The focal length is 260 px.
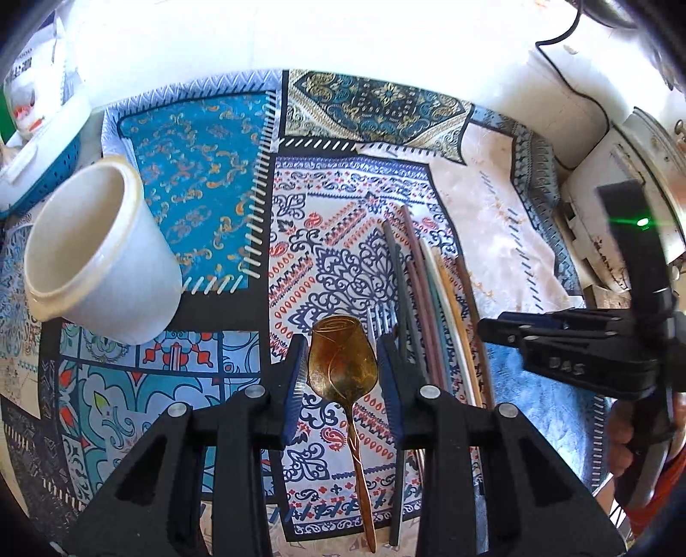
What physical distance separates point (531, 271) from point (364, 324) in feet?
0.702

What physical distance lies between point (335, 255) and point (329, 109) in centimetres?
19.8

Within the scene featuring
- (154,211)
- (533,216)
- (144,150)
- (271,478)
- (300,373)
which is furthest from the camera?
(533,216)

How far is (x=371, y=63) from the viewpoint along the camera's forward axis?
0.227 metres

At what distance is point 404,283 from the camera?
0.667 feet

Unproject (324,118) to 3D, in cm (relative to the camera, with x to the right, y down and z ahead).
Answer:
(-2.4, -19.2, 27.8)

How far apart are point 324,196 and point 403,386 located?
183 mm

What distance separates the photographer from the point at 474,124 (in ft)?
0.946

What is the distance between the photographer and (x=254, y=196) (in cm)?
21.0

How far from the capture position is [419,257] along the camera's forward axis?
0.700 ft

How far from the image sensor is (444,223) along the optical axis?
0.782 feet

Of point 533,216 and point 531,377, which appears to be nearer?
point 531,377

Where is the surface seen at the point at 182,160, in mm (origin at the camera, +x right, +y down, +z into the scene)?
(-166, -119, 214)

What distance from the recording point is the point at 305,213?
0.704ft

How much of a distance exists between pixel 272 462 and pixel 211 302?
114mm

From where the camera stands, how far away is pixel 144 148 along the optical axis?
21.2 cm

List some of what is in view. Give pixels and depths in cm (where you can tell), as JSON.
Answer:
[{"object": "brass spoon", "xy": [343, 369]}, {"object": "fork", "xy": [382, 319], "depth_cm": 18.7}, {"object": "patchwork-print cloth", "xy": [206, 180], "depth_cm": 20.9}, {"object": "white cup", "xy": [99, 253]}]

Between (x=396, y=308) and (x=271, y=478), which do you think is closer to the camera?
(x=271, y=478)
